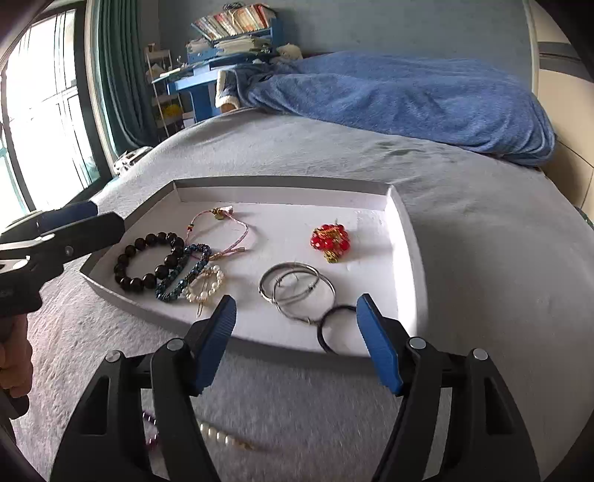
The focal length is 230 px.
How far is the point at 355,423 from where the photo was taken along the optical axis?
9.7 cm

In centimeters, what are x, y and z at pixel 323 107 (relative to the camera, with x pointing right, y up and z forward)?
(10.4, 48.9, 71.7)

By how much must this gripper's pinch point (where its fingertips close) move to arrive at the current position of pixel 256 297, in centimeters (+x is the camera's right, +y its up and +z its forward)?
(-3.0, -0.5, 4.2)

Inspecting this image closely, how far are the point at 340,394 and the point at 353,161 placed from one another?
1.181ft

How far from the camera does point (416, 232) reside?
226 millimetres

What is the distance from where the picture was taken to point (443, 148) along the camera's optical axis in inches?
19.66

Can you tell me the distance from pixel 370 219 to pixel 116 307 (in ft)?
0.903

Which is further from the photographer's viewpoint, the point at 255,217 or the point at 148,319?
the point at 255,217

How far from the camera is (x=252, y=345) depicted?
0.110 metres

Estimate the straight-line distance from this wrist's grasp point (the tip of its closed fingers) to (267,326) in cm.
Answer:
3.6

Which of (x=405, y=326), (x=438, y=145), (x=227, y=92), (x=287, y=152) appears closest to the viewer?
(x=405, y=326)

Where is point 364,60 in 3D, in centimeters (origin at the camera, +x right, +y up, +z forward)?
(30.7, 80.5, 73.1)

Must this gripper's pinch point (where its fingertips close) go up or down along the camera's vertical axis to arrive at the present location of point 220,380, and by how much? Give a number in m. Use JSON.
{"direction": "down", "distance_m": 0.051}

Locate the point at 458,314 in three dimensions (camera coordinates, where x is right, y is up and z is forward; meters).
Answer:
(0.132, -0.057, 0.142)

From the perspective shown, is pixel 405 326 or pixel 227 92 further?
pixel 227 92

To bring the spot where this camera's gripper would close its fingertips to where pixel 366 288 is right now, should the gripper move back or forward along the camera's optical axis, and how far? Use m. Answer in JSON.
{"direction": "forward", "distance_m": 0.041}

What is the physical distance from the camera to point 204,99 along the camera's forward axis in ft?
4.960

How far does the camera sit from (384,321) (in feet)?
0.287

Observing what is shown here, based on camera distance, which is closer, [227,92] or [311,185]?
[311,185]

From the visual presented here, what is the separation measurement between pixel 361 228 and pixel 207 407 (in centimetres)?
20.6

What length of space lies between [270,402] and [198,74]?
1.649 m

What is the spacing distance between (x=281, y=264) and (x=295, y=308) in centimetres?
4.4

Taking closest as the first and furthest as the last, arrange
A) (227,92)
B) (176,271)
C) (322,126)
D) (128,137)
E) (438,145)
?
(176,271) < (438,145) < (322,126) < (227,92) < (128,137)

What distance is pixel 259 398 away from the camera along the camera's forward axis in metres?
0.113

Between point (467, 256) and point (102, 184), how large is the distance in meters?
2.297

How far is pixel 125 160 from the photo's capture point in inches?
48.98

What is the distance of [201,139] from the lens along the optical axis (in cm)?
55.0
